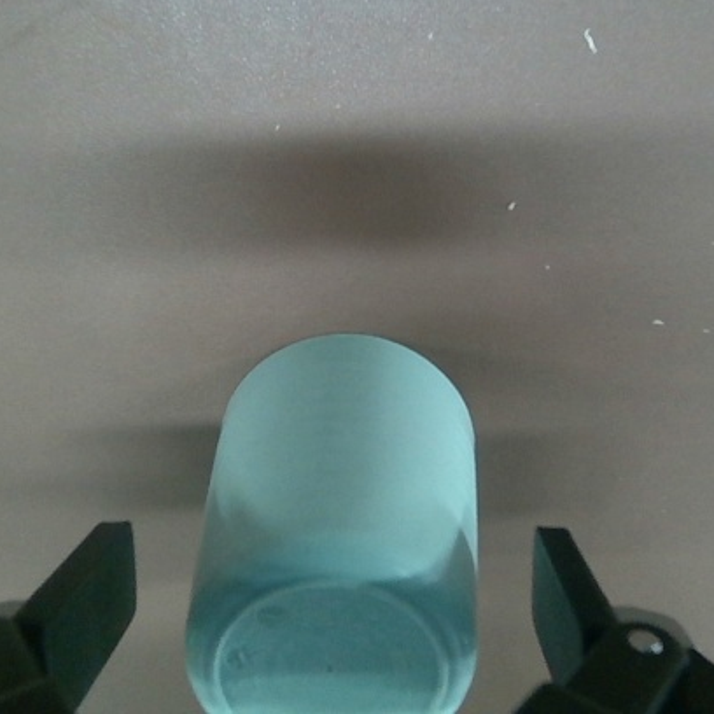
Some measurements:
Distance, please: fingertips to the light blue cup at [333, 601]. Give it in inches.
approximately 1.8 in
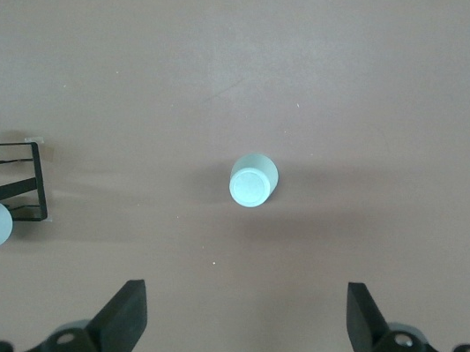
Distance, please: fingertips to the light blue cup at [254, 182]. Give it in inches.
approximately 12.1 in
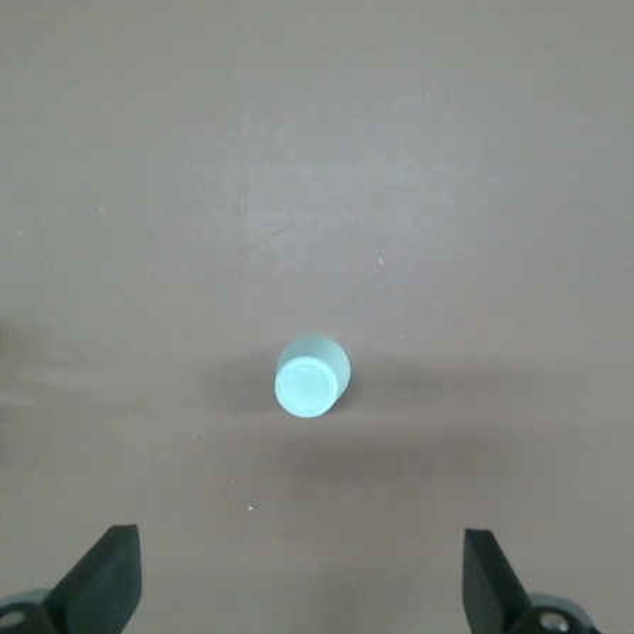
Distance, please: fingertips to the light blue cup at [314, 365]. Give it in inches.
approximately 12.7 in
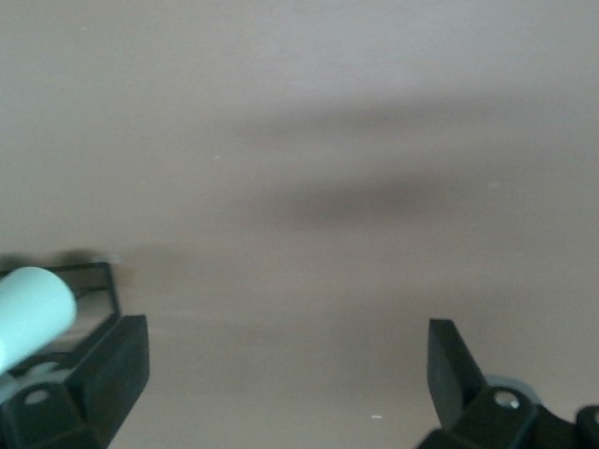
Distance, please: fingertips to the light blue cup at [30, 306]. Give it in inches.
approximately 14.5 in
